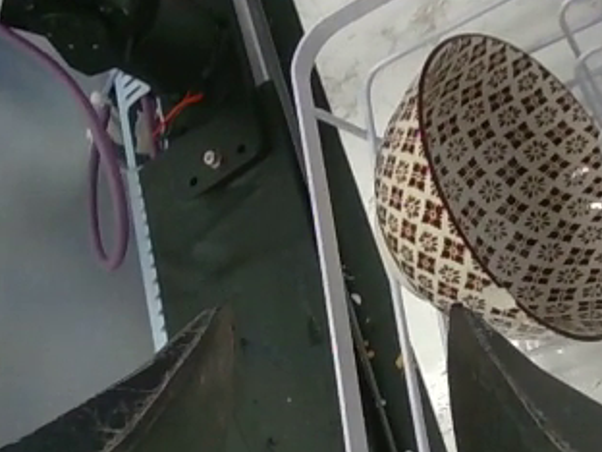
- How much more depth does the spot at 118,130 have than the spot at 164,66? Reply in plain English.
- Close to 8.9 cm.
- What's the camera depth reading for the spot at 504,352? Reply in plain English.
- 11.5 cm from the camera.
- What's the depth of the spot at 184,431 in this frame? Reply in plain English.
- Depth: 10.3 cm.
- please estimate depth for the spot at 278,290
Reply in plain English.
- 41.9 cm from the camera.
- Which would the camera see as farther away: the spot at 112,402 or the spot at 402,422? Reply in plain English.
- I think the spot at 402,422.
- How far apart, point to point, are the spot at 164,66 and the spot at 504,352? Reply in plain English.
- The distance is about 38.7 cm.
